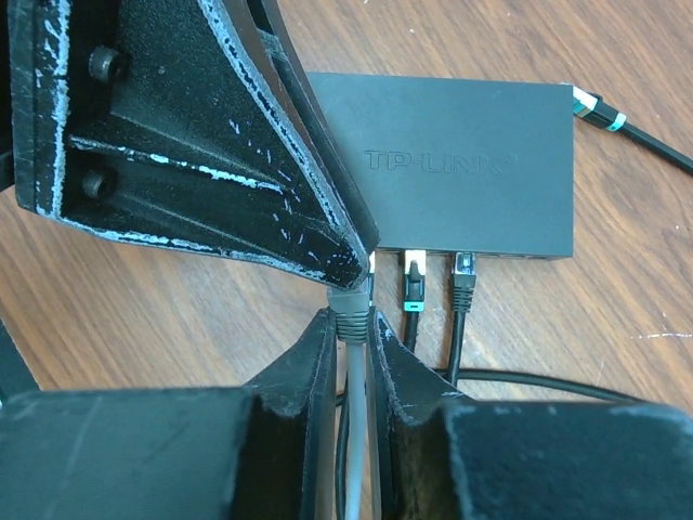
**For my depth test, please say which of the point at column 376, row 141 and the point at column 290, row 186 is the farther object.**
It would be the point at column 376, row 141.

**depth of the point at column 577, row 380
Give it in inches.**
That's 10.0 inches.

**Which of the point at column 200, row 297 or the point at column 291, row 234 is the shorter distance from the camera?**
The closer one is the point at column 291, row 234.

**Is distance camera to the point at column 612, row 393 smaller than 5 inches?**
No.

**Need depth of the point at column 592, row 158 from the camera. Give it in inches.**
I'd say 10.4 inches.

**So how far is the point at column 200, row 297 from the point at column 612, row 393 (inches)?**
~9.9 inches

